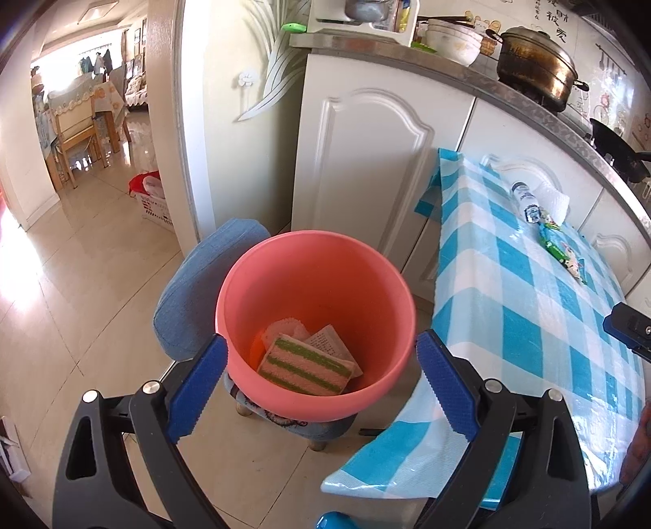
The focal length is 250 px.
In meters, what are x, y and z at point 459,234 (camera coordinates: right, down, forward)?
(0.158, -0.036, 0.255)

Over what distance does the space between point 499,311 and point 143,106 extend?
15.647 feet

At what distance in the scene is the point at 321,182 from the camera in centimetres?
68.9

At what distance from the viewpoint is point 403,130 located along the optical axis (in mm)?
490

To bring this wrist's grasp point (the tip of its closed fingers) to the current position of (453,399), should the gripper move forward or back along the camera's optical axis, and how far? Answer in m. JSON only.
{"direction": "back", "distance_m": 0.059}

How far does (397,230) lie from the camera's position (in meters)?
0.680

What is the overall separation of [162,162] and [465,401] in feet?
2.307

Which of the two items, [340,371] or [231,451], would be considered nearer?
[340,371]

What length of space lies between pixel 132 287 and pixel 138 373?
0.371 metres

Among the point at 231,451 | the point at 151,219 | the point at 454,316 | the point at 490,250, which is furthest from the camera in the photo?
the point at 151,219

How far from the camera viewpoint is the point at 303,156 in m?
0.654

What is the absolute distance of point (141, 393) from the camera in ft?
0.194

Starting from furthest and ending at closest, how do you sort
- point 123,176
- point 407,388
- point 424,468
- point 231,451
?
point 123,176, point 407,388, point 231,451, point 424,468

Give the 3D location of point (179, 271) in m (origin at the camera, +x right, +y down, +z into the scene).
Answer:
(-0.189, 0.007, 0.293)

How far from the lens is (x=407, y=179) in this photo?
0.568 m

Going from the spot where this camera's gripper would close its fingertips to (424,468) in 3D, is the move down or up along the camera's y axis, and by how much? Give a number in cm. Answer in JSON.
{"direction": "down", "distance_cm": 7.7}

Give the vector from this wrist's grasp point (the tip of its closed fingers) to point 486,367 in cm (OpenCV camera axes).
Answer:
(11.3, 3.5, 0.3)

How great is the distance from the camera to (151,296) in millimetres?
777

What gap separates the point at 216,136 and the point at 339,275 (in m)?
0.414

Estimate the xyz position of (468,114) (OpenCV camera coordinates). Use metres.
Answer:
(0.314, -0.326, 0.394)

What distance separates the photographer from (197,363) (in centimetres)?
8.1

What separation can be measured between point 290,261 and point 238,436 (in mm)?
530

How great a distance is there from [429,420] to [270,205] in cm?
81.1

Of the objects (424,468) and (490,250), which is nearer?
(424,468)

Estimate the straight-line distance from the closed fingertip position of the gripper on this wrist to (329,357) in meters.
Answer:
0.235

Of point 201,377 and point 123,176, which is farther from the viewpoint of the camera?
point 123,176

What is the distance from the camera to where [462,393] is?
0.066 meters
